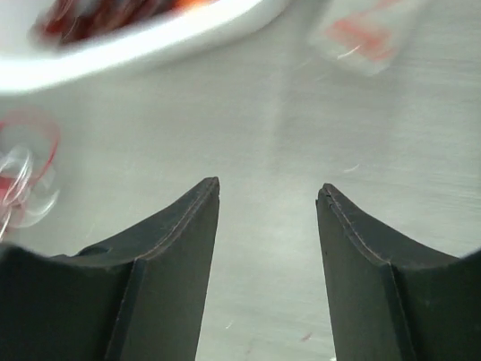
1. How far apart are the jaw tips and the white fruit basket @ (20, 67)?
Something like 17 centimeters.
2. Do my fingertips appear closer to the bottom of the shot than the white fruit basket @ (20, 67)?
Yes.
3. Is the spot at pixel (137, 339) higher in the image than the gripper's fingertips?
No.
